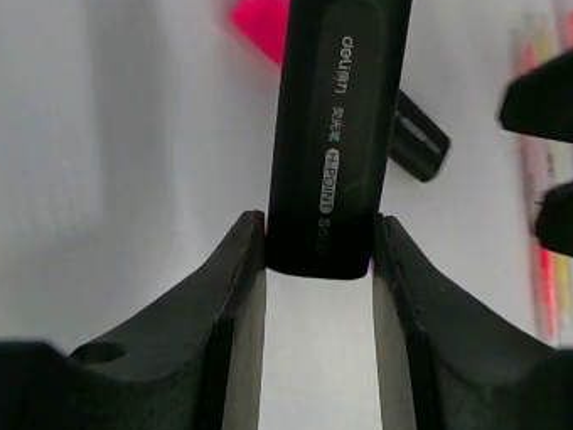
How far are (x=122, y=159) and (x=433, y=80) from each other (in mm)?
141

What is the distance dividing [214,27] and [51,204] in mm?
83

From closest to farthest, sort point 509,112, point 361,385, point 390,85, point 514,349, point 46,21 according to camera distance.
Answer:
point 514,349 → point 390,85 → point 509,112 → point 46,21 → point 361,385

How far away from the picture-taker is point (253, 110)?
240 millimetres

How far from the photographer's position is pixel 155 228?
221 mm

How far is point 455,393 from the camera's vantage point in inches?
2.24

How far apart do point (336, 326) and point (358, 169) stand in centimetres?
12.3

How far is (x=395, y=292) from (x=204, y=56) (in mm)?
154

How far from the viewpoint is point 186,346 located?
81 mm

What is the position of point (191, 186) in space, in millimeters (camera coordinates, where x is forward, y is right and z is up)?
(227, -32, 10)

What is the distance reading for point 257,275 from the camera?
4.26 inches

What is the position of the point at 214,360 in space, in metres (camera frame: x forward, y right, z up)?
(0.076, -0.008, -0.016)

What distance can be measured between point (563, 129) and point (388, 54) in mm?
75

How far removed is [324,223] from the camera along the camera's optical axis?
0.468 feet

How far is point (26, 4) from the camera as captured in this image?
0.672ft

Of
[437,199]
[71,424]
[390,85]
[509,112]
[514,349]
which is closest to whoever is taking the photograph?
[71,424]

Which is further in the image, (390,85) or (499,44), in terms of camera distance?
(499,44)

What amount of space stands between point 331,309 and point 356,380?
29mm

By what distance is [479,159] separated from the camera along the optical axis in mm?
291

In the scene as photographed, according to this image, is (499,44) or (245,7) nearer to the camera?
(245,7)

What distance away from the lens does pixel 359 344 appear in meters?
0.256

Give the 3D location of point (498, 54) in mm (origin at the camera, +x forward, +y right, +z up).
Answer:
(301, 101, 76)
